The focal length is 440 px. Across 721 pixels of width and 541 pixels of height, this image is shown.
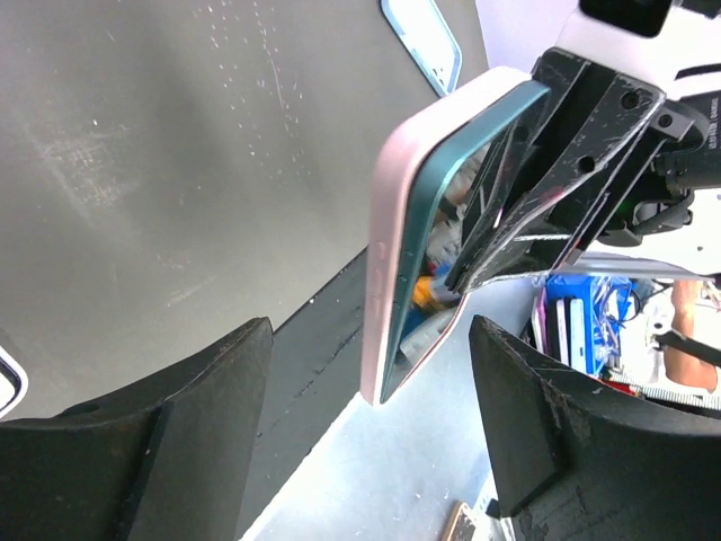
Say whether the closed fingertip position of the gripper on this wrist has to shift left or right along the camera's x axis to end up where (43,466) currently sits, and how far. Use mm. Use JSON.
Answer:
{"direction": "left", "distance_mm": 39}

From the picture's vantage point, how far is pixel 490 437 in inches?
4.85

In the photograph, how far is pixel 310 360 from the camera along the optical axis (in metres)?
0.395

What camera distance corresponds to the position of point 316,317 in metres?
0.401

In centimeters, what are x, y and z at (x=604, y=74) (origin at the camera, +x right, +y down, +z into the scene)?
(11.0, -9.0, 20.0)

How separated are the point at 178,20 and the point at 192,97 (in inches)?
1.93

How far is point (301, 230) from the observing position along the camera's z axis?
384mm

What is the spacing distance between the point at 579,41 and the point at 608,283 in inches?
30.66

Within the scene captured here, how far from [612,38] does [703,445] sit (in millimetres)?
213

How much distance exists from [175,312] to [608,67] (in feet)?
0.950

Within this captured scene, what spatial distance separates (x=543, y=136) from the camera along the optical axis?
213 mm

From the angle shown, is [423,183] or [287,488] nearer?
[423,183]

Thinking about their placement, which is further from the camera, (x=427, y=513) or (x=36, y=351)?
(x=427, y=513)

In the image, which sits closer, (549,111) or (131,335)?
(549,111)

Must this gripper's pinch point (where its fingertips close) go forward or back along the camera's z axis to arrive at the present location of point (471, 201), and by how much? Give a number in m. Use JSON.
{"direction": "forward", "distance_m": 0.054}

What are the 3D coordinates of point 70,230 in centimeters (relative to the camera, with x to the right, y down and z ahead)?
(-17.0, -2.3, 25.0)

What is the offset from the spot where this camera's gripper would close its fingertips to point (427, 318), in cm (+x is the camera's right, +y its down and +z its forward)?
(2.6, 0.2, 4.7)

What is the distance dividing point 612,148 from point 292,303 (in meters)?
0.269

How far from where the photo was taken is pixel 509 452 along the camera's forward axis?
0.106m

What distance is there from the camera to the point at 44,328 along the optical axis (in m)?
0.243

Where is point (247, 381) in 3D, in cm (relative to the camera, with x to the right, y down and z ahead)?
(-3.3, 3.0, 12.1)

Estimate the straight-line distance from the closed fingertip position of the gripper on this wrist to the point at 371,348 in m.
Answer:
0.021

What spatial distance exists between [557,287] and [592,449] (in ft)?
2.671

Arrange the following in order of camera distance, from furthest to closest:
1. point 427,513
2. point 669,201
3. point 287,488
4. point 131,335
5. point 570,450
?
1. point 427,513
2. point 287,488
3. point 669,201
4. point 131,335
5. point 570,450

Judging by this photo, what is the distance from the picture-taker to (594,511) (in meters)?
0.068

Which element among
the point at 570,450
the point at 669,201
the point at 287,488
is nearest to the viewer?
the point at 570,450

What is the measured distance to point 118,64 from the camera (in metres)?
0.265
